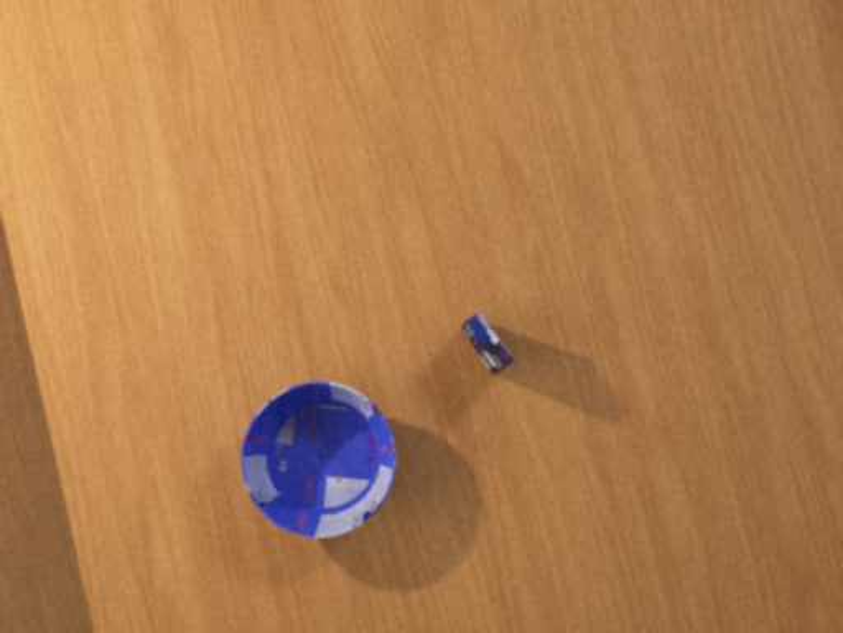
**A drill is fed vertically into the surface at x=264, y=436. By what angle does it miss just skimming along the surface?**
16 degrees.

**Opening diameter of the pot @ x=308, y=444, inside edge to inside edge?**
12.9 cm.

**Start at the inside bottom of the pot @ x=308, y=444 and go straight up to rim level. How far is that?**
6.3 cm.

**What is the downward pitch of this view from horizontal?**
85 degrees.

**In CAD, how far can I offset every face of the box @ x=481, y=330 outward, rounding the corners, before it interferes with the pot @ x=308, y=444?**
10.3 cm.

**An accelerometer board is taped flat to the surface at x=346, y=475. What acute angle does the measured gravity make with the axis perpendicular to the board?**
0 degrees.

